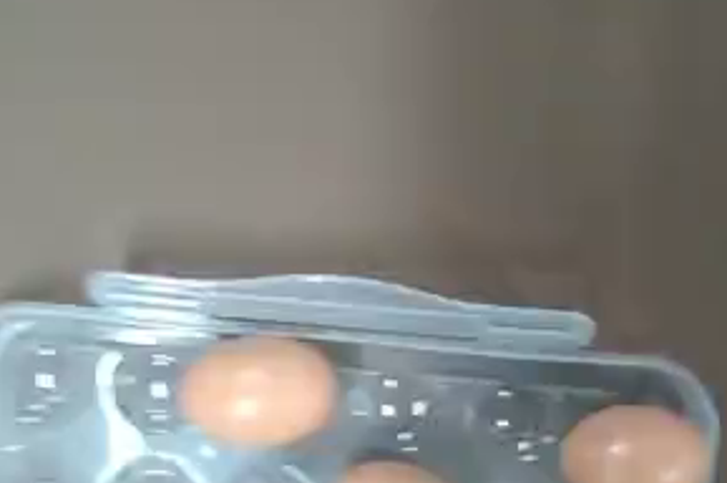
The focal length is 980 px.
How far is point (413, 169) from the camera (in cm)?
37.9
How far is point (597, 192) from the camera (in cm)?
38.1
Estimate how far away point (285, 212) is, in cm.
38.0
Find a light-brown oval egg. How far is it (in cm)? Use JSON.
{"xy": [257, 393], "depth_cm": 35.7}
